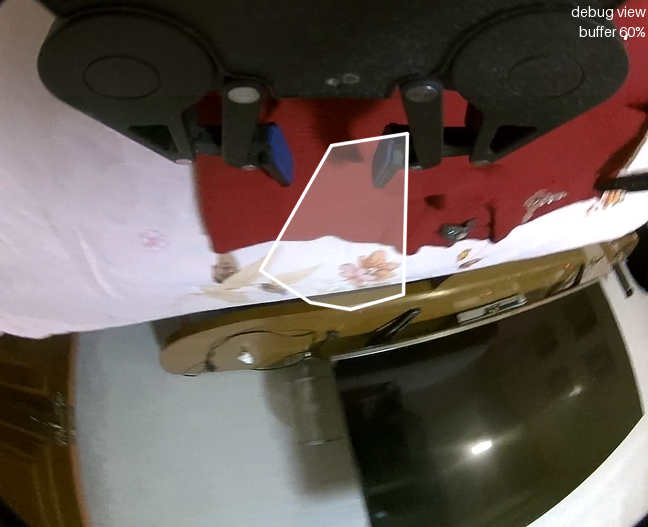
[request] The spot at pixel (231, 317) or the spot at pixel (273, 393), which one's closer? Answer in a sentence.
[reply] Of the spot at pixel (273, 393) and the spot at pixel (231, 317), the shallower in depth is the spot at pixel (231, 317).
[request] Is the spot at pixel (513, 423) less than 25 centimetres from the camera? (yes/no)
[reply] no
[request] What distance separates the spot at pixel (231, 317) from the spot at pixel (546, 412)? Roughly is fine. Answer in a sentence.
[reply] The actual distance between the spot at pixel (231, 317) and the spot at pixel (546, 412) is close to 94 centimetres.
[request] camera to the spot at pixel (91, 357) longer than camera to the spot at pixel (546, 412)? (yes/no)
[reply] yes
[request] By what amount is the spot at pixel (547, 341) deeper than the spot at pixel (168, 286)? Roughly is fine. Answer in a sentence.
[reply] The camera's distance to the spot at pixel (547, 341) is greater than its distance to the spot at pixel (168, 286) by 48 centimetres.
